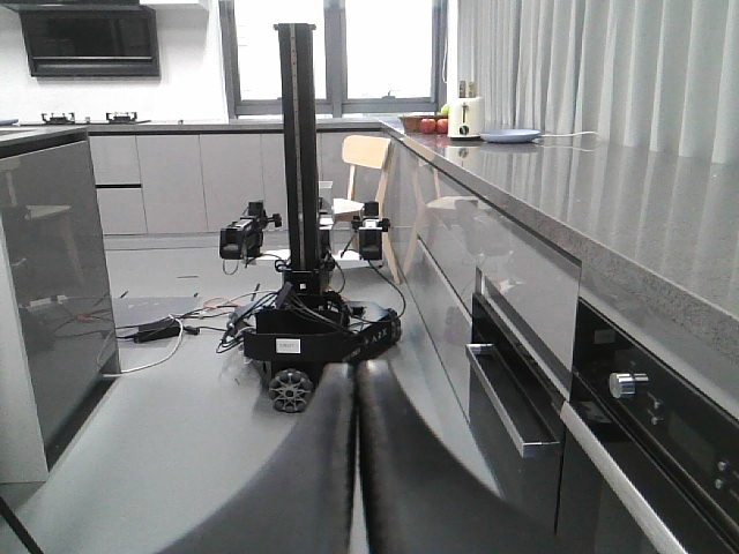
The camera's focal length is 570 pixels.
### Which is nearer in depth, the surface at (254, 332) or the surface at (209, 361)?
the surface at (254, 332)

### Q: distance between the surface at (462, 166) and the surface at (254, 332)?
1.0 metres

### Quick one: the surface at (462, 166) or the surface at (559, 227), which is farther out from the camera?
the surface at (462, 166)

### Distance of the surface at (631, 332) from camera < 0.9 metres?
yep

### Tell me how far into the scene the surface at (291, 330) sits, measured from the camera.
2.1 metres

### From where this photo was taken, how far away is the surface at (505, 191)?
1.1 metres

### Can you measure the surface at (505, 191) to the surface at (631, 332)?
0.5 metres

